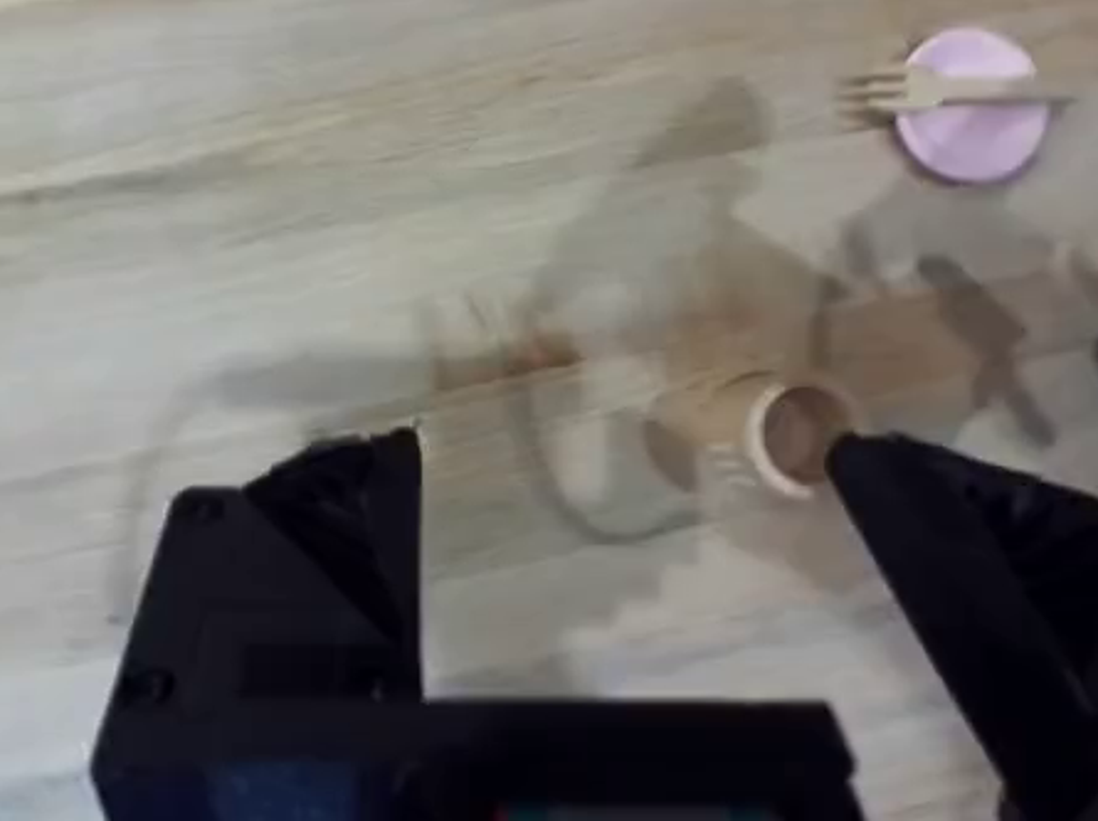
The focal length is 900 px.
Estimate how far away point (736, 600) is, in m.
0.445
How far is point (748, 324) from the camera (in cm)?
45.5
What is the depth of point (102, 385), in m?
0.438
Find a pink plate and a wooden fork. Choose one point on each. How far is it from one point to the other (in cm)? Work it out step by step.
Pink plate: pixel (975, 144), depth ≈ 46.0 cm
Wooden fork: pixel (899, 89), depth ≈ 45.1 cm
Gap in the image plane ≈ 5.1 cm
Depth gap = 46.0 − 45.1 = 0.9 cm
Total distance = √(gap in the image plane² + depth gap²) = √(5.1² + 0.9²) = 5.2 cm
